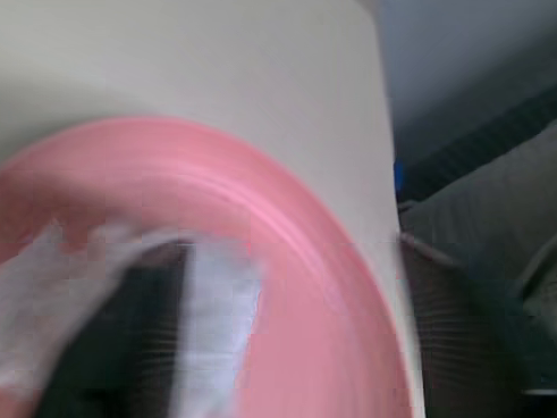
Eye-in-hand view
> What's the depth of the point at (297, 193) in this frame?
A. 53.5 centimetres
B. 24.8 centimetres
B. 24.8 centimetres
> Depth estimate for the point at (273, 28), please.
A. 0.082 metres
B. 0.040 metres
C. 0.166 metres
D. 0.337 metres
D. 0.337 metres
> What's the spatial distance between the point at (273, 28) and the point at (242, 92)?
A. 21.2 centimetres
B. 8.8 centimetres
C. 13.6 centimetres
B. 8.8 centimetres
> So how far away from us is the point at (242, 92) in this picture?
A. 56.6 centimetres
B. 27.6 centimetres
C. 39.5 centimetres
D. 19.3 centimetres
B. 27.6 centimetres
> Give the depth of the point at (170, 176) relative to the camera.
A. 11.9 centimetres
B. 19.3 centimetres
B. 19.3 centimetres
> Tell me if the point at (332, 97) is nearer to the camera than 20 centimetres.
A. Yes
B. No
B. No
